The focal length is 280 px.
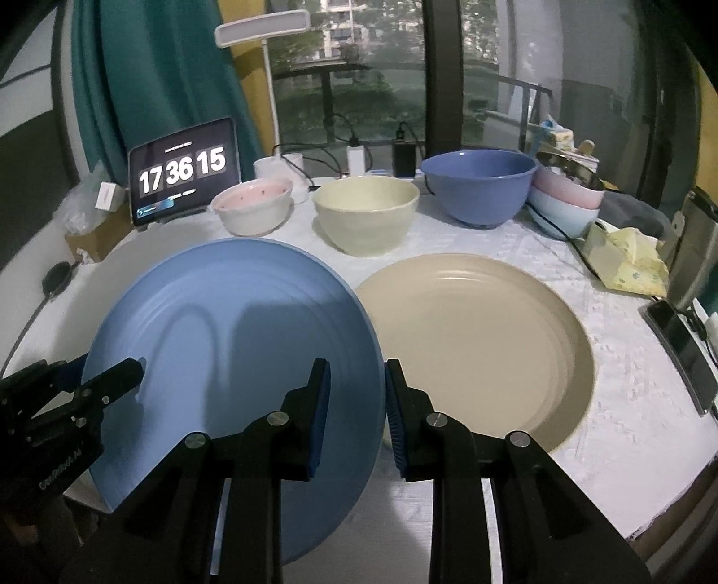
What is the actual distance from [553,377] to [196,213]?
585 mm

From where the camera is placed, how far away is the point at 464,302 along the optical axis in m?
0.233

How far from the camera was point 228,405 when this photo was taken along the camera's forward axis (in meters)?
0.128

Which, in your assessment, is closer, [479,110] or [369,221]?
[369,221]

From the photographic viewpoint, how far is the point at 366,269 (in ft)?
0.968

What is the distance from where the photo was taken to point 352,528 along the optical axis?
11.4cm

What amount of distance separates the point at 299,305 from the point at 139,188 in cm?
51.7

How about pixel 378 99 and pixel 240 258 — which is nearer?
pixel 240 258

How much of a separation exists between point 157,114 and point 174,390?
58.8 centimetres

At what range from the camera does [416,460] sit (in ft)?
0.210

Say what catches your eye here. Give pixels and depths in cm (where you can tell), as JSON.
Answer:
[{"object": "cream bowl", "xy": [366, 213], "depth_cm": 25.6}, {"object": "yellow cloth", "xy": [628, 260]}, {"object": "pink-white bowl", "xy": [254, 210], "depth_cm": 32.1}, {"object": "beige plate", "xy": [480, 346], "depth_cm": 19.9}, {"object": "tablet clock", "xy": [182, 174], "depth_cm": 42.3}, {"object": "blue bowl", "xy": [480, 183], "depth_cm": 27.0}]

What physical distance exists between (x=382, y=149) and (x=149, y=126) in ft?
5.393

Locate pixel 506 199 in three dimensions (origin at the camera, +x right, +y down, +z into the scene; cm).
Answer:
(18.1, -11.2, 28.3)

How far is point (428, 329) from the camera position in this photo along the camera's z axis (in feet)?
0.723

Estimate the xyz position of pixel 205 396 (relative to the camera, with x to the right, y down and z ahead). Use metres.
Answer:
(-0.084, 0.058, 0.132)

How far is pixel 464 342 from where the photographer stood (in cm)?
20.6

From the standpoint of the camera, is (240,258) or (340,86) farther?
(340,86)

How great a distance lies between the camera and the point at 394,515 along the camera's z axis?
0.390 feet
